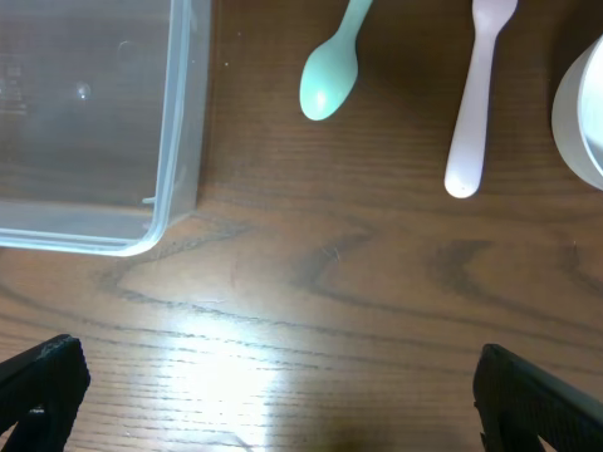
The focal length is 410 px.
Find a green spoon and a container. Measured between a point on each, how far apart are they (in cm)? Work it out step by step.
Green spoon: at (332, 64), depth ≈ 25.5 cm
Container: at (42, 92), depth ≈ 28.0 cm
Gap across the image ≈ 19.7 cm
Depth gap = 28.0 - 25.5 = 2.5 cm
Distance = sqrt(gap across the image^2 + depth gap^2) = sqrt(19.7^2 + 2.5^2) = 19.9 cm
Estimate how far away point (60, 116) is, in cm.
28.1
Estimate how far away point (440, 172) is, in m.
0.27
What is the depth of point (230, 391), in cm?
29.0
